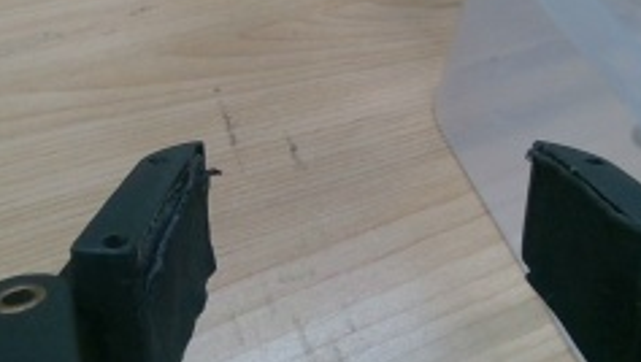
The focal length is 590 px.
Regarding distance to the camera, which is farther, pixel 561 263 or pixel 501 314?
pixel 501 314

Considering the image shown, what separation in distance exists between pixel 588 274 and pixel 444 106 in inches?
5.75

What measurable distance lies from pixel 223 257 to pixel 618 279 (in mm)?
143

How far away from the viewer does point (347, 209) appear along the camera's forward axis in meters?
0.21

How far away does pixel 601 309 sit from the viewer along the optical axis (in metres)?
0.08

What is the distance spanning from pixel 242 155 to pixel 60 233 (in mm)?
70

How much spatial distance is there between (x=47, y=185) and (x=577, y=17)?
7.13 inches

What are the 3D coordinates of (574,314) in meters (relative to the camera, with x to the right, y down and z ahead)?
(0.039, 0.020, 0.091)

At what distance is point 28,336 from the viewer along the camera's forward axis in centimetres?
6.1

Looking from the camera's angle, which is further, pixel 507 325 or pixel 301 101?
pixel 301 101

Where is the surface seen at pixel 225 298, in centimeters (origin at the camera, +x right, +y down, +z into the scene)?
(-3.2, 3.9, 19.5)

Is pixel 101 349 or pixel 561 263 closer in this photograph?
pixel 101 349

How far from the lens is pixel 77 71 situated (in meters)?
0.24

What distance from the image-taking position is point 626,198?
0.08 meters

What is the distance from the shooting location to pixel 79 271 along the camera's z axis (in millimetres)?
70

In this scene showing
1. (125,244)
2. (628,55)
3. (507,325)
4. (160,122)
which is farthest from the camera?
(160,122)

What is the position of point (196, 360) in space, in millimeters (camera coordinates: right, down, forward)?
(-39, 56, 185)

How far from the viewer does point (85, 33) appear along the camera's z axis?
24.7 centimetres

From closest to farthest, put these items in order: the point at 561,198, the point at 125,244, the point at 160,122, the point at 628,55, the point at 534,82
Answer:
the point at 125,244 → the point at 561,198 → the point at 628,55 → the point at 534,82 → the point at 160,122

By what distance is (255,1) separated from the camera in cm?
26.3

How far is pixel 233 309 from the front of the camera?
19.4cm

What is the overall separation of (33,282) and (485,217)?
174 mm

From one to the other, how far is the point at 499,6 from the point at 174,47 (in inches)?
5.39
